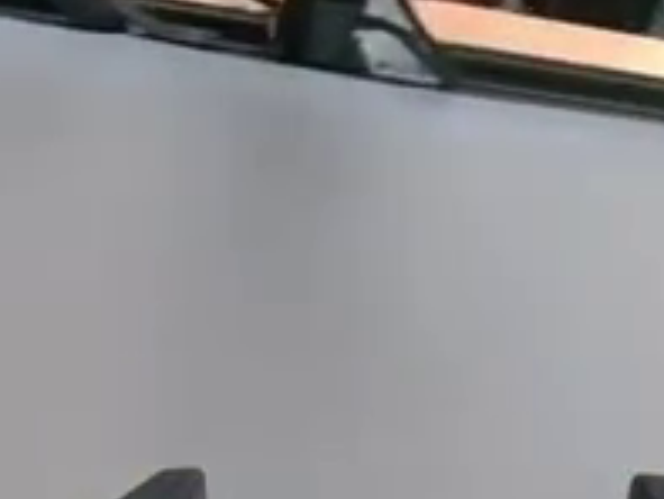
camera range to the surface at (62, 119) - 618 mm.
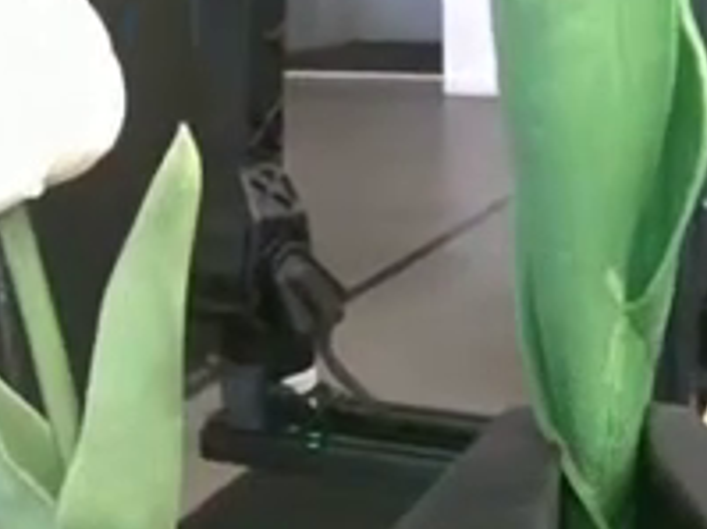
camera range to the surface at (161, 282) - 159 mm.
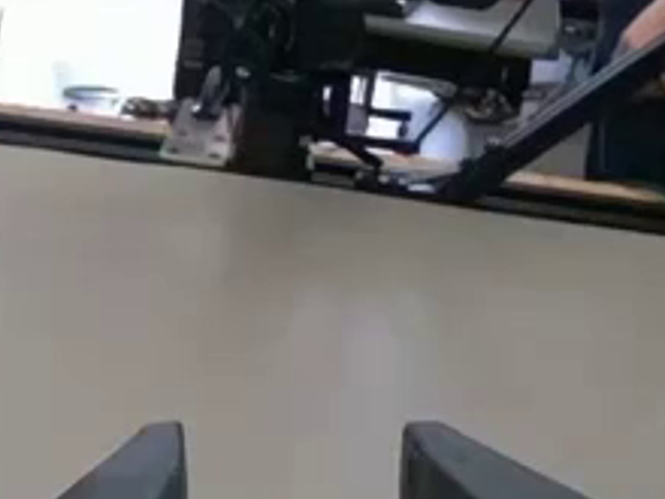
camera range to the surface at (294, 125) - 736 mm.
